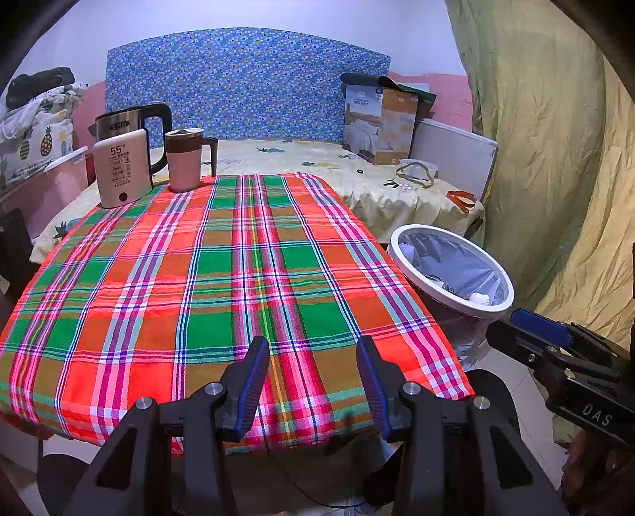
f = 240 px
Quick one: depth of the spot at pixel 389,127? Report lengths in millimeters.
1200
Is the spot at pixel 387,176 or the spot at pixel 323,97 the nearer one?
spot at pixel 387,176
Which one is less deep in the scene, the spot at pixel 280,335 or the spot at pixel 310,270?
spot at pixel 280,335
